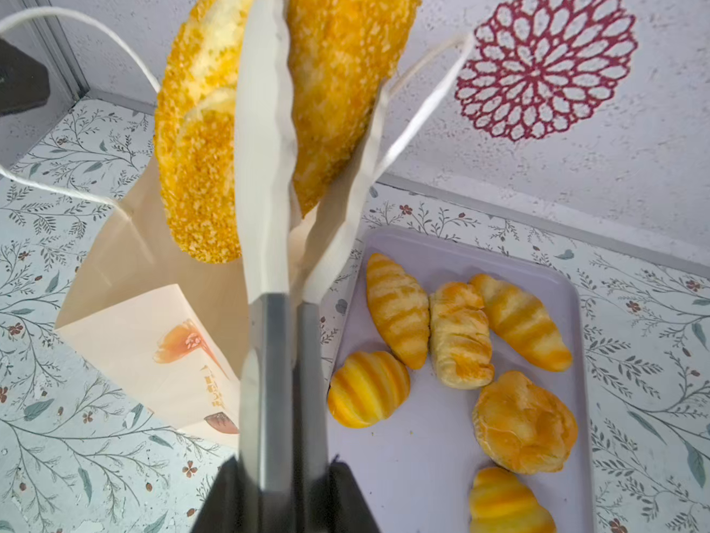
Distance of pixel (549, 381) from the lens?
That's 0.455 metres.
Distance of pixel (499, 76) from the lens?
That's 0.482 metres.
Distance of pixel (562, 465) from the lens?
That's 0.381 metres.
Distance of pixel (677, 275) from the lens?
That's 0.567 metres.
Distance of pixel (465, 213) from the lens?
That's 0.571 metres.
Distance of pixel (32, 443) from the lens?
That's 0.322 metres.
